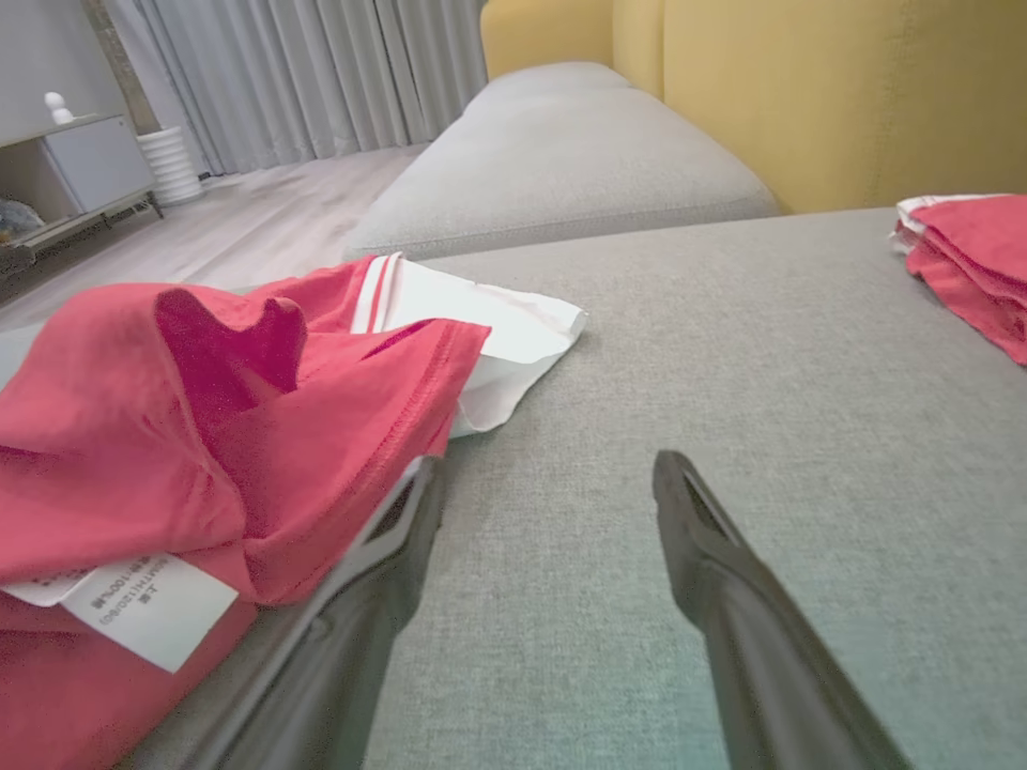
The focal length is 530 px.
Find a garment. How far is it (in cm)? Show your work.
Position in the image: (276, 456)
Edges: (21, 367), (277, 603)
Span in the image = sqrt((277 - 21)**2 + (603 - 367)**2) = 348 px
Actual span ~ 11.2 cm
Distance from the camera = focal length * actual span / span in the image = 530 * 11.2 / 348 = 17.1 cm
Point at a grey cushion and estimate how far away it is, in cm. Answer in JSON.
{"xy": [566, 162], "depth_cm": 70.5}
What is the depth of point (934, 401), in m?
0.207
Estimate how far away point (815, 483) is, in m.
0.184
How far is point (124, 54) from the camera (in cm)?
259.6
